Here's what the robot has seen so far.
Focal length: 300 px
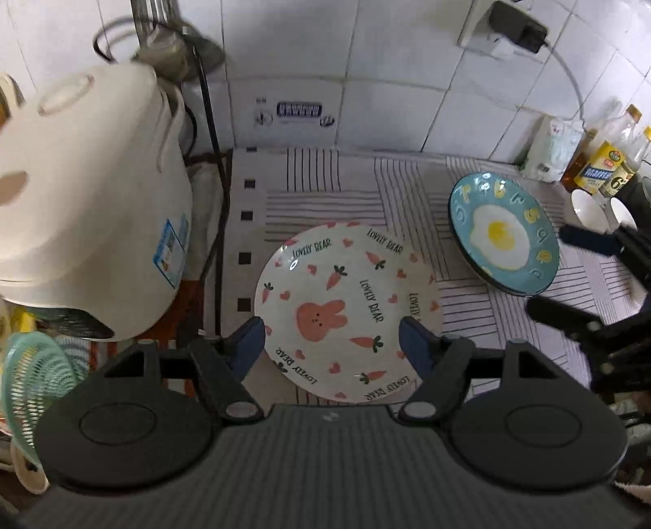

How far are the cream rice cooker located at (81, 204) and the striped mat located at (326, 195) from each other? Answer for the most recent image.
324 millimetres.
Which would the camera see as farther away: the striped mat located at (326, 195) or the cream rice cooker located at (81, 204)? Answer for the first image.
The striped mat.
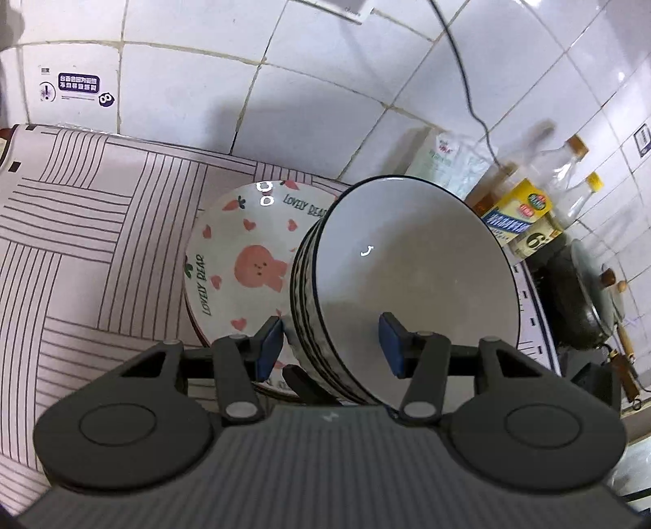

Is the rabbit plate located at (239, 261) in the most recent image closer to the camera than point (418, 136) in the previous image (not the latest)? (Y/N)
Y.
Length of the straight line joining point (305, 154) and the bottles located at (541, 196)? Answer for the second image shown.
356 millimetres.
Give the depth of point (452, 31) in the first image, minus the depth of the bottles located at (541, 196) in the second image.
-72 millimetres.
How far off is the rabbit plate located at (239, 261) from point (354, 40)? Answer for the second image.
248 millimetres.
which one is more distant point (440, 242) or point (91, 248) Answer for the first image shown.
Point (440, 242).
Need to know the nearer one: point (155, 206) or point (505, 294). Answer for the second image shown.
Point (505, 294).
